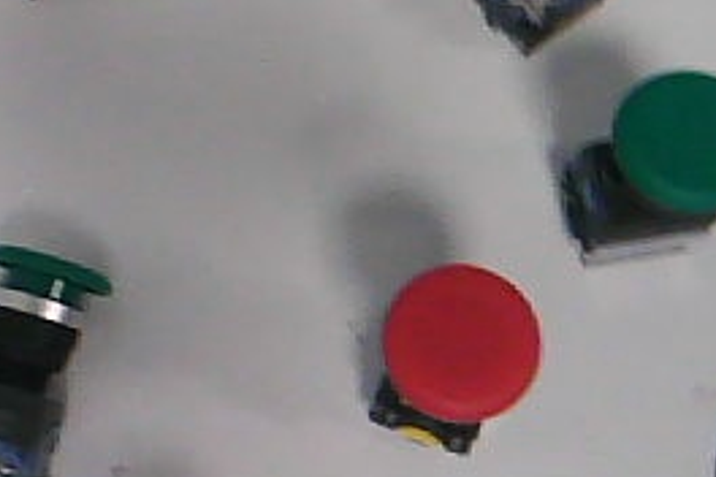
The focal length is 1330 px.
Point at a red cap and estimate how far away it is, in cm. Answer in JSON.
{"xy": [459, 329], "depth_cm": 32.7}
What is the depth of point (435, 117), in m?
0.422
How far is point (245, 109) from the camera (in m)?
0.425
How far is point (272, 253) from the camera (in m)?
0.409
